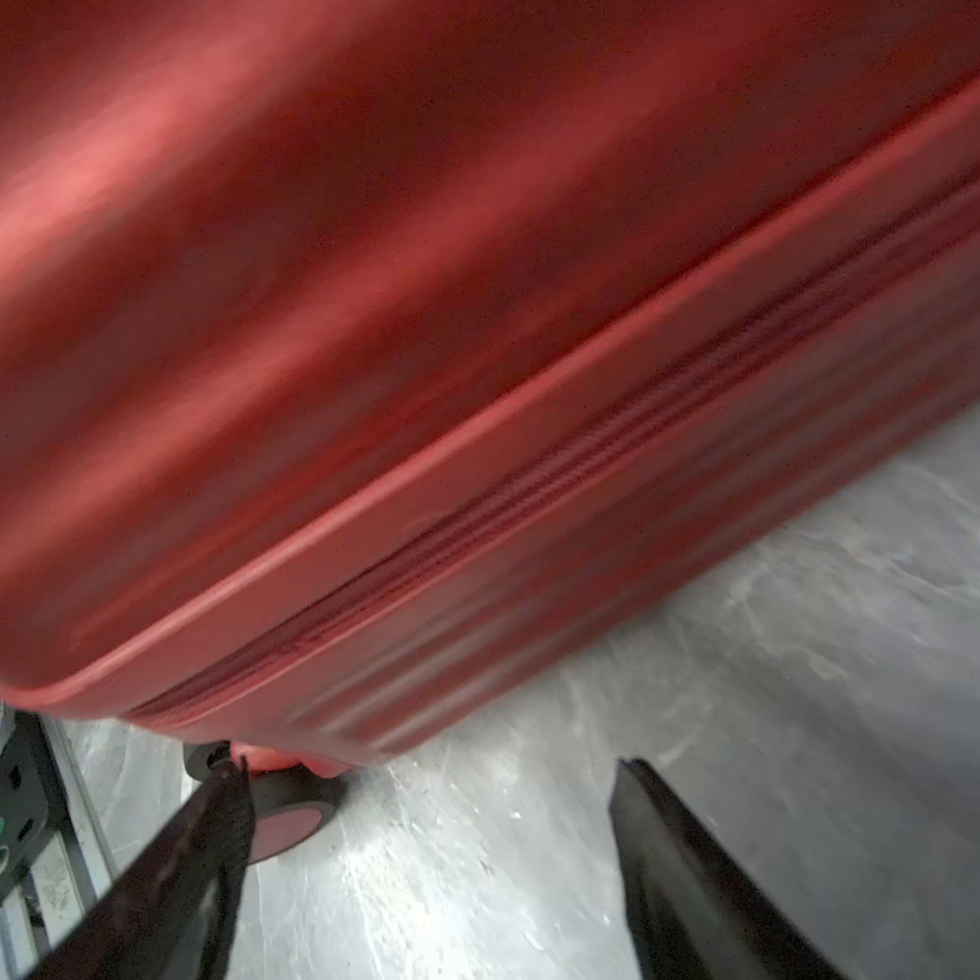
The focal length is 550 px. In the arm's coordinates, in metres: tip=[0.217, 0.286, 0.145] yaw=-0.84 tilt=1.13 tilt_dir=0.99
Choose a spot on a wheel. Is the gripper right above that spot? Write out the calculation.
Wheel: pixel (285, 815)
Spot straight below the gripper: (601, 827)
Offset right in the picture: about -0.111 m
Offset up in the picture: about 0.005 m
Picture right, in the arm's axes = (cos(yaw), sin(yaw)) = (cos(-0.84), sin(-0.84)) = (0.667, -0.745)
Picture up, in the arm's axes = (-sin(yaw), cos(yaw)) = (0.745, 0.667)
Move = offset right * picture right + offset up * picture up = -0.111 * (0.667, -0.745) + 0.005 * (0.745, 0.667) = (-0.070, 0.086) m
Goal = tip + move = (0.217, 0.286) + (-0.070, 0.086) = (0.147, 0.372) m
Distance to move = sqrt((-0.070)^2 + 0.086^2) = 0.111 m
Lined up (within 0.02 m)? 0.111 >= 0.02, so no
